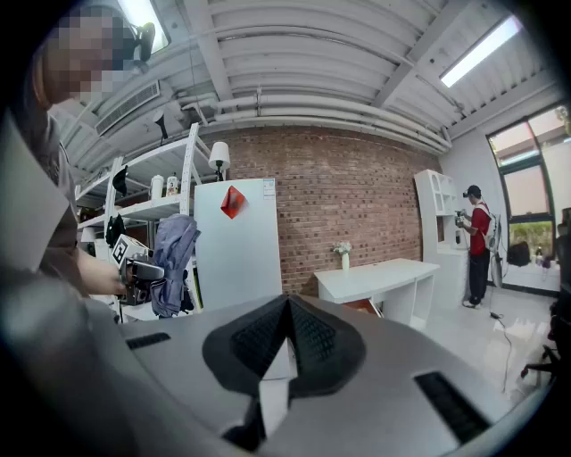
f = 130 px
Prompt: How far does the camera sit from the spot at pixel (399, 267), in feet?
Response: 3.8 feet.

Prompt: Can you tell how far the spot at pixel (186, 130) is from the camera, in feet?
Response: 4.0 feet.

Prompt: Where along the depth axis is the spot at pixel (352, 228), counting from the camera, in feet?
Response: 4.8 feet.

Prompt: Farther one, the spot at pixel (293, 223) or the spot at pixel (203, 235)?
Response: The spot at pixel (293, 223).

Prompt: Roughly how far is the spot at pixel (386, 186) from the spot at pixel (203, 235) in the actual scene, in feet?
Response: 7.0 feet.

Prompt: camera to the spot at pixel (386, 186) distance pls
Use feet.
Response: 5.1 feet.

